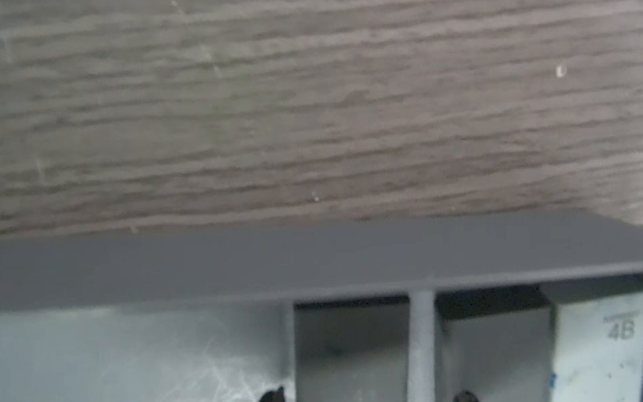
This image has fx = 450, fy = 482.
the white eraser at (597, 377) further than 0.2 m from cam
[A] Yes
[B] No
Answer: B
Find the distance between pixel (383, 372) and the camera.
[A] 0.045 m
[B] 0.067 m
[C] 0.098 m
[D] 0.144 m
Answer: C
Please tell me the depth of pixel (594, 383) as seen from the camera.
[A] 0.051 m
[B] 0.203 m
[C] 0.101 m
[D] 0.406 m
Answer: C
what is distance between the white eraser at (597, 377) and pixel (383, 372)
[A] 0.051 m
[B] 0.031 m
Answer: A
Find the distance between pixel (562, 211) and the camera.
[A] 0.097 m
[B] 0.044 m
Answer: A
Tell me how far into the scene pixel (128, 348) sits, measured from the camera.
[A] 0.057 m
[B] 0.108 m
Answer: B
